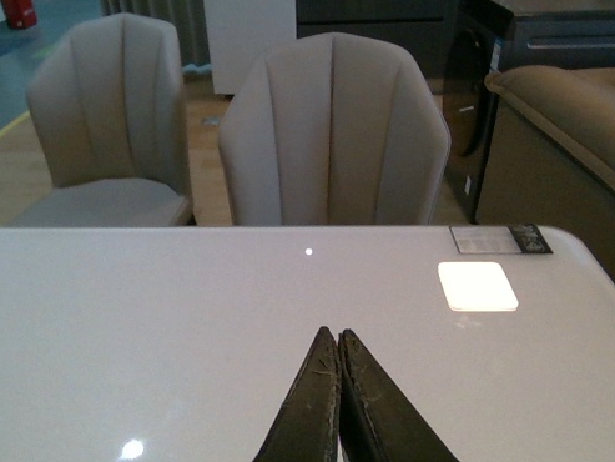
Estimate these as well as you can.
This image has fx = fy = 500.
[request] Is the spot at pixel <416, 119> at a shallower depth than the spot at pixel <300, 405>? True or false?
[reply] false
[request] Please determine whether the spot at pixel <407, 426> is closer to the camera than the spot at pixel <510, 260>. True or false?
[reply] true
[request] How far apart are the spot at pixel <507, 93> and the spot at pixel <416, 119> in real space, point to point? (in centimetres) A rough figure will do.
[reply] 90 cm
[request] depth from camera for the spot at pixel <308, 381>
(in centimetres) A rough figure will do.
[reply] 8 cm
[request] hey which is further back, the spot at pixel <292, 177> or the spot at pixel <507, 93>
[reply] the spot at pixel <507, 93>
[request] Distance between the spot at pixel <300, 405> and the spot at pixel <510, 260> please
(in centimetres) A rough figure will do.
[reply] 72 cm
